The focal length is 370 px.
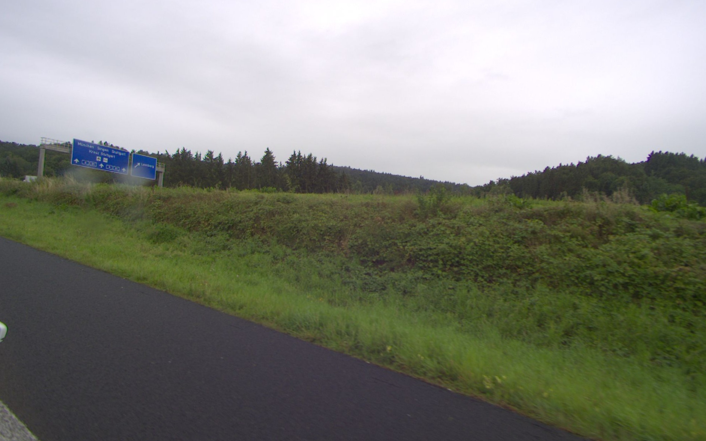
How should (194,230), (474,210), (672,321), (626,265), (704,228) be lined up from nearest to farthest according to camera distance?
1. (672,321)
2. (626,265)
3. (704,228)
4. (474,210)
5. (194,230)

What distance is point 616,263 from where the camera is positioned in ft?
23.6

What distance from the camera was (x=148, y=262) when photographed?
9274 millimetres

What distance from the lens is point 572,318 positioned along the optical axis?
6.61 m

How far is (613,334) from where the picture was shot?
621cm

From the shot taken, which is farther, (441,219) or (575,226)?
(441,219)

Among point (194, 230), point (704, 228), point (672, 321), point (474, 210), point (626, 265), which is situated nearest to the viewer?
point (672, 321)

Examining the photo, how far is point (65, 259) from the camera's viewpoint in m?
8.73

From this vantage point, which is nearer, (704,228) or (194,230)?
(704,228)

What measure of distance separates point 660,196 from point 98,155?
7368 centimetres

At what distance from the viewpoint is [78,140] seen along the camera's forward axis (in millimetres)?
59930

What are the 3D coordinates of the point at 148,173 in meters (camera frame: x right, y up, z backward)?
(-38.76, 8.46, -70.52)

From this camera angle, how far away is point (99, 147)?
62.7 metres

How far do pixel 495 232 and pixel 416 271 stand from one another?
2.18m

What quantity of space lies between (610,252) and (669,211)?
360 centimetres

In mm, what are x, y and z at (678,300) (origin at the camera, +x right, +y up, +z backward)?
(5837, -1380, -6570)

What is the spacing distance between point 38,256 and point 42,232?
5863 mm

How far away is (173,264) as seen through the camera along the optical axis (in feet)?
32.1

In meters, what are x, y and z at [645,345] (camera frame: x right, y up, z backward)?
(4.65, -1.92, -5.81)

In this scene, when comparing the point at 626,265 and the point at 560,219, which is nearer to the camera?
the point at 626,265

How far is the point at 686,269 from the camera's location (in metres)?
6.76

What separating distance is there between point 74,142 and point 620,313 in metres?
73.4

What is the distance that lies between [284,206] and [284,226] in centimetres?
145
